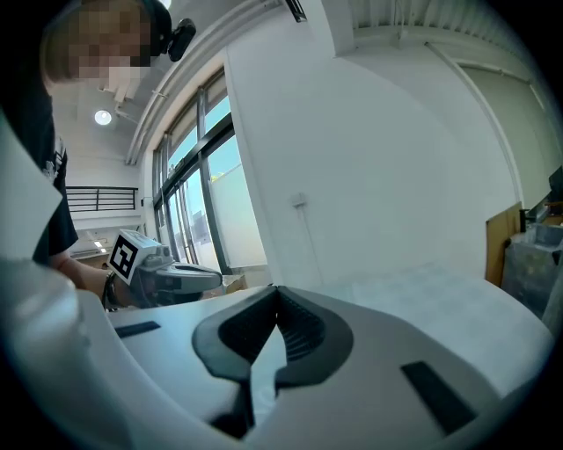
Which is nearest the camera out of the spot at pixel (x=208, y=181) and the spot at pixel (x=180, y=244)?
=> the spot at pixel (x=208, y=181)
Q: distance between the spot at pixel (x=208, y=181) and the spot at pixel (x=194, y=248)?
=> 1.11 m
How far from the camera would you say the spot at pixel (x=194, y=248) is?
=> 1.96 m
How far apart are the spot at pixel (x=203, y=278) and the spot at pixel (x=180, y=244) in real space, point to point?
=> 2.64 m
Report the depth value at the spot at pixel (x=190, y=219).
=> 1.96 m
